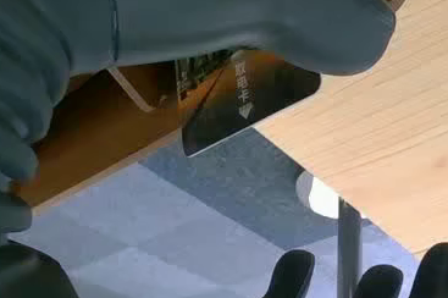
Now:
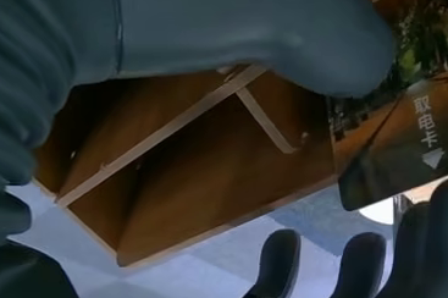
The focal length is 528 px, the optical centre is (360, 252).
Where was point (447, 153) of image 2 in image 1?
[255, 106]
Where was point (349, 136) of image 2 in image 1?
[190, 95]
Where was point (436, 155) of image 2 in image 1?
[247, 108]
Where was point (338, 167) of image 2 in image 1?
[182, 121]
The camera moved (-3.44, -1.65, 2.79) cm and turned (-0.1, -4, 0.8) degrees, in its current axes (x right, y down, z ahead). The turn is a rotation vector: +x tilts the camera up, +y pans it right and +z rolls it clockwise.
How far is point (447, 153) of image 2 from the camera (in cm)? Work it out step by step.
Same point in image 1: (255, 106)
Lens distortion: small
Without the rotation = (255, 106) rotated by (0.1, 4, -0.8) degrees = (291, 108)
Parallax in x = 291 − 447 = -156 px
Pixels from centre = 291 − 360 = -69 px
Depth = (focal length × move right − pixels from centre × move ahead) / parallax = (528 × (-3.44) − (-69) × 2.79) / (-156) = (-1816.32 − (-192.51)) / (-156) = -1623.81 / (-156) = 10.4 cm
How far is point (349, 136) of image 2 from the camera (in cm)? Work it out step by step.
Same point in image 1: (190, 95)
Lens distortion: small
Without the rotation = (190, 95) rotated by (0.1, 4, -0.8) degrees = (228, 99)
Parallax in x = 228 − 349 = -121 px
Pixels from centre = 228 − 360 = -132 px
Depth = (focal length × move right − pixels from centre × move ahead) / parallax = (528 × (-3.44) − (-132) × 2.79) / (-121) = (-1816.32 − (-368.28)) / (-121) = -1448.04 / (-121) = 12.0 cm
